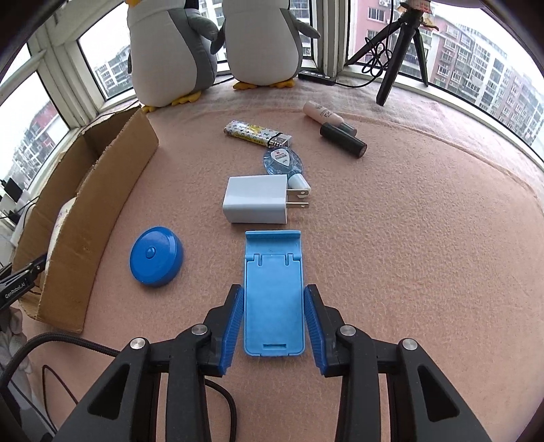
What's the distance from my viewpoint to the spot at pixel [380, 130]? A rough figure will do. 211 mm
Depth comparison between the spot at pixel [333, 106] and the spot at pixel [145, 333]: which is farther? the spot at pixel [333, 106]
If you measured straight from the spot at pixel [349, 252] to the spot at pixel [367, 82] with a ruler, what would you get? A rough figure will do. 316 mm
